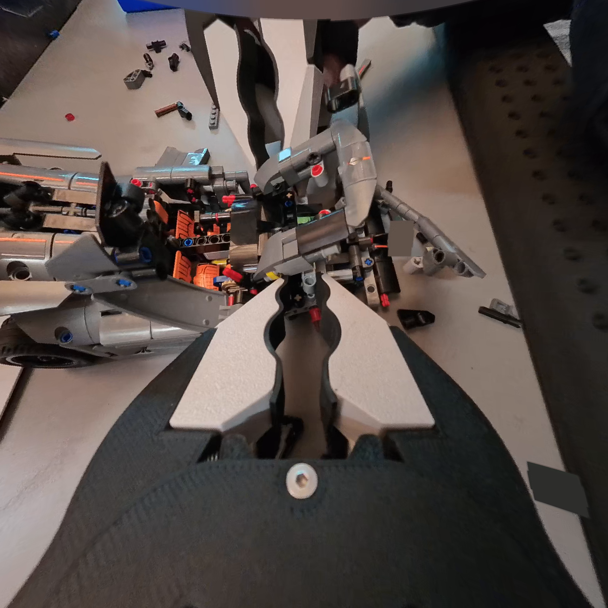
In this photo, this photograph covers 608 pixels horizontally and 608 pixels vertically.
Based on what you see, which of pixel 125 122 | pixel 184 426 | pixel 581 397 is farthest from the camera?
pixel 125 122

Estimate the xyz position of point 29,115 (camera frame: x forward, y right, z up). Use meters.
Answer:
(0.287, -0.309, 0.212)

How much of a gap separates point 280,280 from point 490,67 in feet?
0.968

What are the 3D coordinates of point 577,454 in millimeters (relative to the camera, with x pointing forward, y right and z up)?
(129, 138, -76)

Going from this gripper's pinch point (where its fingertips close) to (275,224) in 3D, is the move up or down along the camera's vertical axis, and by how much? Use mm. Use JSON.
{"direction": "up", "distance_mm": 32}

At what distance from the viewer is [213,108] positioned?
265 millimetres

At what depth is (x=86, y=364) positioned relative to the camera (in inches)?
6.46

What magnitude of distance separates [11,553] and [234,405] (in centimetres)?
18.3

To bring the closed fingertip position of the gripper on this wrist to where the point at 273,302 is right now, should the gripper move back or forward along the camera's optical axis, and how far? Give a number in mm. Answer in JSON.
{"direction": "back", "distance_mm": 44}

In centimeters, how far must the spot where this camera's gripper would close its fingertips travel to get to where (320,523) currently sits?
12.0

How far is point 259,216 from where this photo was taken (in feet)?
0.495

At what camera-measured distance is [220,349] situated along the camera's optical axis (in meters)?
0.084

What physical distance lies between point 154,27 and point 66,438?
0.503 m

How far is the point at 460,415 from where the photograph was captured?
0.212 feet

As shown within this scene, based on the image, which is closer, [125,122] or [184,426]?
[184,426]

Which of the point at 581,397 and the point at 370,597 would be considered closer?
the point at 370,597

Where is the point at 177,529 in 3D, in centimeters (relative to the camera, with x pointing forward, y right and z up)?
(4.3, -2.1, -3.8)

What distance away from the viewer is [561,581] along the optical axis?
0.134 feet

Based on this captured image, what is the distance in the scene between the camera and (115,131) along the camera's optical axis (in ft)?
0.871

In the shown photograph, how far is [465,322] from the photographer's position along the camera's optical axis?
166mm

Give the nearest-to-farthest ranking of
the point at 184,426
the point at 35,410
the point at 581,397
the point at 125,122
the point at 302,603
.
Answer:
the point at 302,603 < the point at 184,426 < the point at 581,397 < the point at 35,410 < the point at 125,122

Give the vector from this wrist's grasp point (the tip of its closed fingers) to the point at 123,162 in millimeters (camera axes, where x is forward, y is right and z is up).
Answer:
(95, -174, 121)

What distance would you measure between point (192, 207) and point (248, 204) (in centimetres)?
4.7

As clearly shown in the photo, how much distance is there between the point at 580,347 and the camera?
0.454 feet

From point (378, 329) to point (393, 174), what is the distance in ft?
0.596

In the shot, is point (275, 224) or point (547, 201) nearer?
point (275, 224)

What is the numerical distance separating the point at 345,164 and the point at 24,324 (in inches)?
6.91
